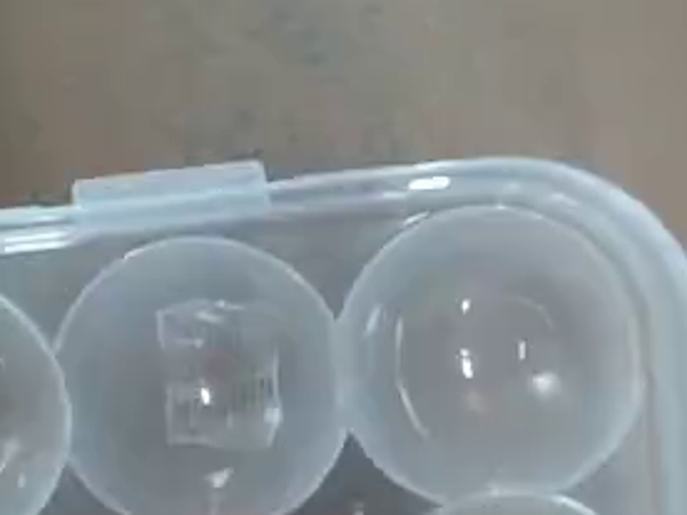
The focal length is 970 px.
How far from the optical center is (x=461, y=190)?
0.497ft

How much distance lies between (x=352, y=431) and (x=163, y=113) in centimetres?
7.1

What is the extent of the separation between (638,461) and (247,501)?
0.217 feet

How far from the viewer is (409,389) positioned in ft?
0.55

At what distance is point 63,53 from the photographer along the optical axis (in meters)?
0.19

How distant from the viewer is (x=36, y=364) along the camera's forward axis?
162 mm

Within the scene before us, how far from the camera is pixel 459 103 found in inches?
7.36

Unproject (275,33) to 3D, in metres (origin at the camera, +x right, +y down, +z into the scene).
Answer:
(-0.013, -0.042, 0.187)

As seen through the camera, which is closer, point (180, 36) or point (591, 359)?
point (591, 359)

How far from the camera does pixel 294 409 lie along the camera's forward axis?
165 millimetres

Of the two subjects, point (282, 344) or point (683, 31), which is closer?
point (282, 344)

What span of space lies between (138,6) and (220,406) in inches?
3.06

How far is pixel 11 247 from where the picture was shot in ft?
0.51

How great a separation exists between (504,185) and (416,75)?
4.4cm

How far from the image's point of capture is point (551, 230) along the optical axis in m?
0.15

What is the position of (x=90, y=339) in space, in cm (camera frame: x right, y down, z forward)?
(-4.3, 1.4, 16.3)

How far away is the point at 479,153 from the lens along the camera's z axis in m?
0.19

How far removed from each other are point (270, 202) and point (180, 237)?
1.6 centimetres

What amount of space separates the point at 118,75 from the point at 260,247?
2.05 inches

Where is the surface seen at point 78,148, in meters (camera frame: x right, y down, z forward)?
(-0.051, -0.021, 0.186)
